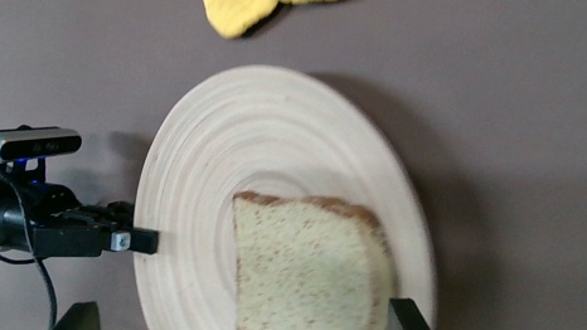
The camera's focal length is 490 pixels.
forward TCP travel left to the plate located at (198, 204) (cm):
28
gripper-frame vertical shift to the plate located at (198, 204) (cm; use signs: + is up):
-4
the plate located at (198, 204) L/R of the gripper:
left
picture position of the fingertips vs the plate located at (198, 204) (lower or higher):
lower
